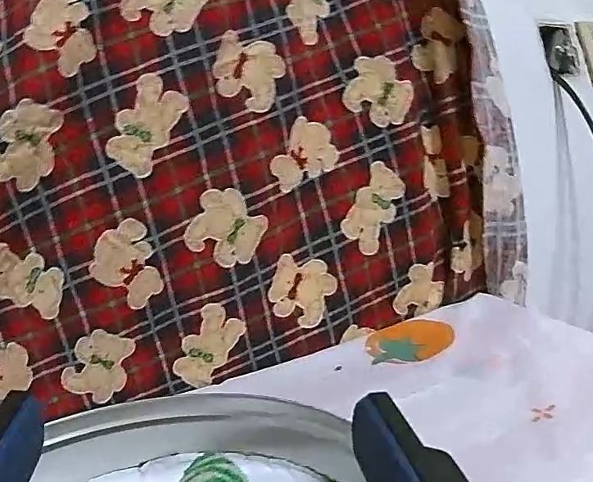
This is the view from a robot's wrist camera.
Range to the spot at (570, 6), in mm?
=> 592 mm
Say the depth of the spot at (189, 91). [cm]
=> 41.0 cm
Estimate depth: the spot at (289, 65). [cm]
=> 45.0 cm
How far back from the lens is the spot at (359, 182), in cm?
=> 49.4 cm
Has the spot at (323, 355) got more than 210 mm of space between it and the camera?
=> Yes
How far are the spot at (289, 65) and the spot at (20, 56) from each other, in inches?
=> 9.4 in
